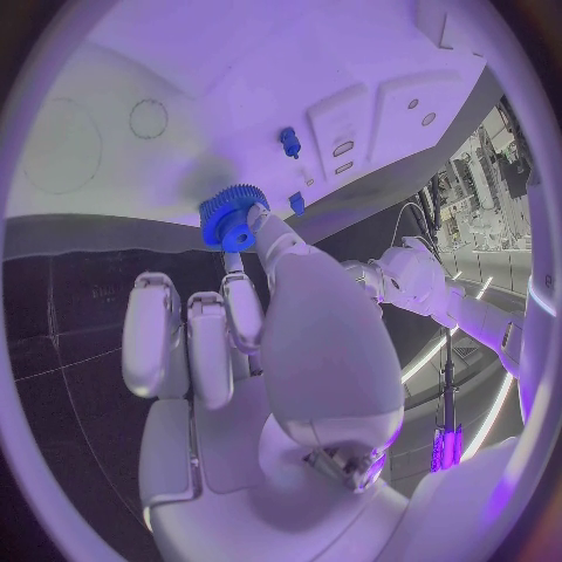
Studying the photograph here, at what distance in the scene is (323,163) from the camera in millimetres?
152

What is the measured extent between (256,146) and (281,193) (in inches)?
3.62

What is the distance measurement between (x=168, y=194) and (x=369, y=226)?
68.2 centimetres

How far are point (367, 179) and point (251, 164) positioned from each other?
0.226 metres

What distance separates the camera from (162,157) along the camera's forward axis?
0.265ft

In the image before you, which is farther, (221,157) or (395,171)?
(395,171)

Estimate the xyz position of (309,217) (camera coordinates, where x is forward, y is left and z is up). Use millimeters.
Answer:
(337, -75, 113)

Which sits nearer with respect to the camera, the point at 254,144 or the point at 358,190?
the point at 254,144

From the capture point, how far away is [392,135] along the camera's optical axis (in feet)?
0.400

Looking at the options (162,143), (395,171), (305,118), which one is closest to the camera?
(162,143)

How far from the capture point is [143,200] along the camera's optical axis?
0.337 feet

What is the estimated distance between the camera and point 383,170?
21.5cm

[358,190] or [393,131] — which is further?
[358,190]

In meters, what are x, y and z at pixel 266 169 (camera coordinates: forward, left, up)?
(0.146, 0.010, 0.091)

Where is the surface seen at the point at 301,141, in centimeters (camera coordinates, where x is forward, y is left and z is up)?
(12.3, -2.3, 10.3)

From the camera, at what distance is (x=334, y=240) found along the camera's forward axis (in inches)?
25.93

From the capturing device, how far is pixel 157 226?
5.73 inches

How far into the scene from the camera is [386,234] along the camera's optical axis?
563 mm

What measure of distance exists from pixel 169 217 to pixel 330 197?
10.36 inches

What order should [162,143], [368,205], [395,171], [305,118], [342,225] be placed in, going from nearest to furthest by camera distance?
[162,143] → [305,118] → [395,171] → [368,205] → [342,225]

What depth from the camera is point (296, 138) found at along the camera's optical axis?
0.358 ft

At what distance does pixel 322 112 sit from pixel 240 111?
0.062 meters

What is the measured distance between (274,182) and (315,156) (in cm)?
5.3
